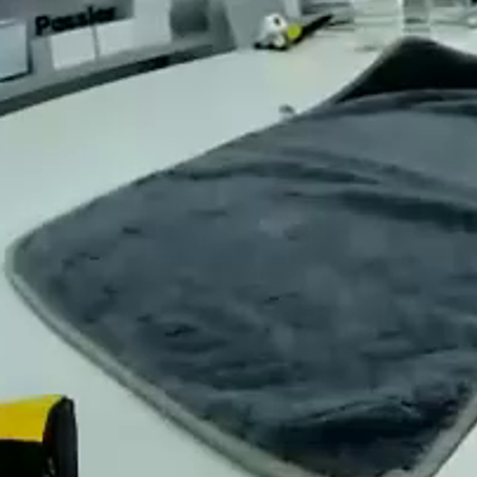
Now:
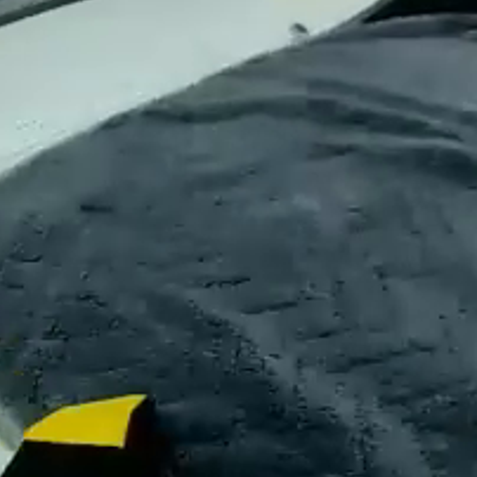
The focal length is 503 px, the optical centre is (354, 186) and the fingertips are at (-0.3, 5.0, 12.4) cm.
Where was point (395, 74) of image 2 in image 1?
[347, 141]
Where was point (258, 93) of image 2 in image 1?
[246, 159]
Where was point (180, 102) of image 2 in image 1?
[190, 166]
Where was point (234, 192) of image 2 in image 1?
[222, 220]
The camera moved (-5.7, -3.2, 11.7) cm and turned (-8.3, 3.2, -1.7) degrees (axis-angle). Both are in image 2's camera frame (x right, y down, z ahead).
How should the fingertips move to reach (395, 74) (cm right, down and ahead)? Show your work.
Same point in image 1: (347, 141)
Lens distortion: small
Without the rotation = (347, 141) rotated by (8.3, -3.2, 1.7) degrees = (321, 65)
Disparity in x = 321 - 395 = -74 px
Pixels from centre = 321 - 354 = -33 px
Depth = (focal length * move right - pixels from centre * move ahead) / disparity = (503 * (-5.7) - (-33) * 11.7) / (-74) = (-2867.1 - (-386.1)) / (-74) = -2481 / (-74) = 33.5 cm
Right of the camera ≈ 2.8 cm
Down from the camera ≈ -7.6 cm
Offset = (right, down, depth) - fingertips = (2.8, -7.6, 33.5) - (-0.3, 5.0, 12.4) = (3.1, -12.6, 21.1) cm
Between the fingers? no
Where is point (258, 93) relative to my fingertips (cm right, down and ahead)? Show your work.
Same point in image 1: (246, 159)
Lens distortion: small
Without the rotation = (246, 159) rotated by (8.3, -3.2, 1.7) degrees = (216, 80)
Disparity in x = 216 - 258 = -42 px
Pixels from centre = 216 - 354 = -138 px
Depth = (focal length * move right - pixels from centre * move ahead) / disparity = (503 * (-5.7) - (-138) * 11.7) / (-42) = (-2867.1 - (-1614.6)) / (-42) = -1252.5 / (-42) = 29.8 cm
Right of the camera ≈ -5.9 cm
Down from the camera ≈ -5.7 cm
Offset = (right, down, depth) - fingertips = (-5.9, -5.7, 29.8) - (-0.3, 5.0, 12.4) = (-5.6, -10.7, 17.4) cm
Between the fingers? no
